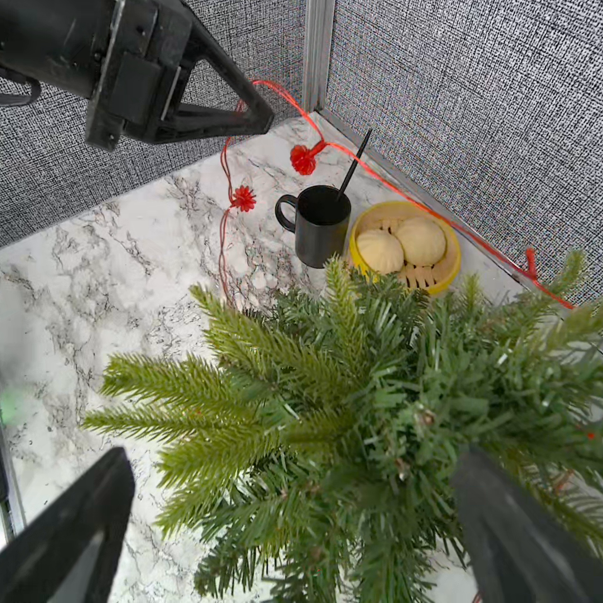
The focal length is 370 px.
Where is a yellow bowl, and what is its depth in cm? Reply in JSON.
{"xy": [384, 216], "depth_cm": 61.9}
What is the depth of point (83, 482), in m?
0.079
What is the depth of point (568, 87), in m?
0.469
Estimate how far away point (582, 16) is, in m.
0.429
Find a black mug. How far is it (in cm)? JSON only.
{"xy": [321, 209], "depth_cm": 59.7}
